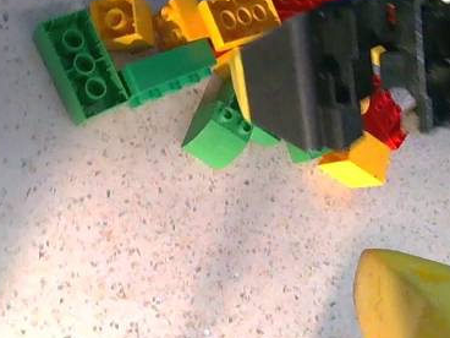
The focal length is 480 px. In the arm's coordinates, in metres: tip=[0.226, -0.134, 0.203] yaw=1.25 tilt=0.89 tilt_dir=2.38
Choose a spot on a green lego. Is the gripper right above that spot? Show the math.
Green lego: at (87, 81)
Spot straight below the gripper: (6, 257)
Error right in the image ≈ 0.032 m
Error up in the image ≈ 0.099 m
Image right, in the arm's axes = (cos(yaw), sin(yaw)) = (cos(1.25), sin(1.25)) = (0.315, 0.949)
Image up, in the arm's axes = (-sin(yaw), cos(yaw)) = (-0.949, 0.315)
Move = error right * image right + error up * image up = 0.032 * (0.315, 0.949) + 0.099 * (-0.949, 0.315) = (-0.084, 0.062) m
New position = tip + move = (0.226, -0.134) + (-0.084, 0.062) = (0.142, -0.072) m
Length of the move = sqrt((-0.084)^2 + 0.062^2) = 0.104 m
Lined up (within 0.02 m)? 0.104 >= 0.02, so no
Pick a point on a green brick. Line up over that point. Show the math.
Green brick: at (163, 74)
Spot straight below the gripper: (6, 257)
Error right in the image ≈ 0.076 m
Error up in the image ≈ 0.107 m
Image right, in the arm's axes = (cos(yaw), sin(yaw)) = (cos(1.25), sin(1.25)) = (0.315, 0.949)
Image up, in the arm's axes = (-sin(yaw), cos(yaw)) = (-0.949, 0.315)
Move = error right * image right + error up * image up = 0.076 * (0.315, 0.949) + 0.107 * (-0.949, 0.315) = (-0.078, 0.106) m
New position = tip + move = (0.226, -0.134) + (-0.078, 0.106) = (0.148, -0.028) m
Length of the move = sqrt((-0.078)^2 + 0.106^2) = 0.132 m
Lined up already (within 0.02 m)? 0.132 >= 0.02, so no
